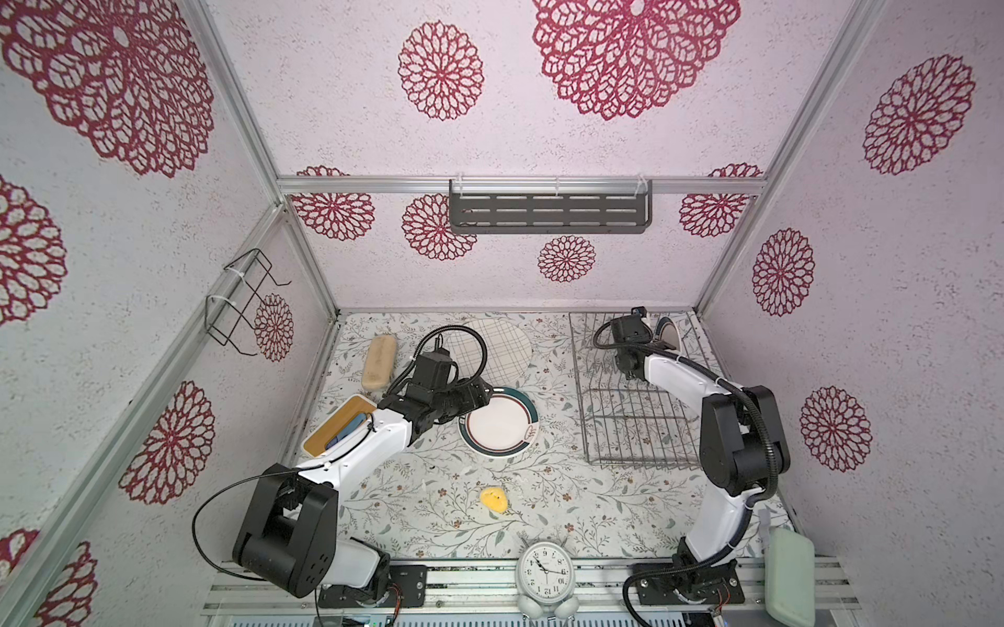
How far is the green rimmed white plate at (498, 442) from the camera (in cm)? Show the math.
Opposite edges: (465, 442), (530, 442)
Real size ≈ 15.5 cm
Size in the image = 530 - 465 = 65 px
Focal length ≈ 390 px
Depth = focal length · real size / size in the image = 390 · 15.5 / 65 = 93.0 cm
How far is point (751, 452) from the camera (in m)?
0.52
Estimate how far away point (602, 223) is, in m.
0.96
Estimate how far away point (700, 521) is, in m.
0.63
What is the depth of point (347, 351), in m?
1.14
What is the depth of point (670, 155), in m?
0.91
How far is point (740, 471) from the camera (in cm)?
51.4
